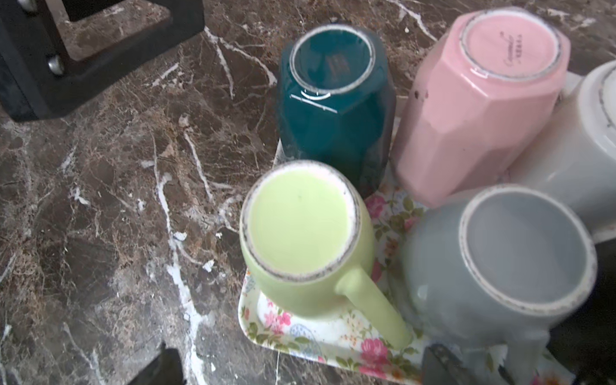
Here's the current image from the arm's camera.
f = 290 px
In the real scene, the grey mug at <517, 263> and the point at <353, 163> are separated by 10 centimeters, point to point.
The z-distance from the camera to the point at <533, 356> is 13 centimeters.
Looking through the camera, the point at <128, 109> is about 32 centimeters away.
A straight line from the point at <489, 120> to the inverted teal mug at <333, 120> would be 8 centimeters long.
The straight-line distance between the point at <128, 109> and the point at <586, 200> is 41 centimeters.
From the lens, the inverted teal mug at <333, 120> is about 16 centimeters away.
